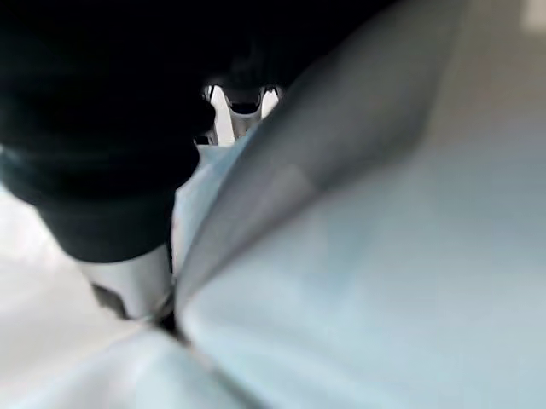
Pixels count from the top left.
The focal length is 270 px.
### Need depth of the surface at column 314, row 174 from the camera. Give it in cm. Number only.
7.1

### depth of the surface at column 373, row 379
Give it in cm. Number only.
6.1

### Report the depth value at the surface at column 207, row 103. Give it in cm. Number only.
7.0

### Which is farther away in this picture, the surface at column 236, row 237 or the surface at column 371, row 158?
surface at column 236, row 237

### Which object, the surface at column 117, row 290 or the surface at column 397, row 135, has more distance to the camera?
surface at column 117, row 290

